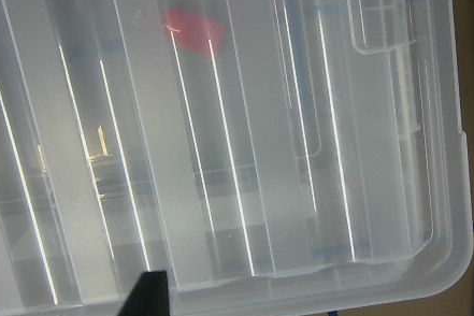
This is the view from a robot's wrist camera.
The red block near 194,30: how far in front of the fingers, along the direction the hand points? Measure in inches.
9.1
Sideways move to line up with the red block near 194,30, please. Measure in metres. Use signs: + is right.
-0.079
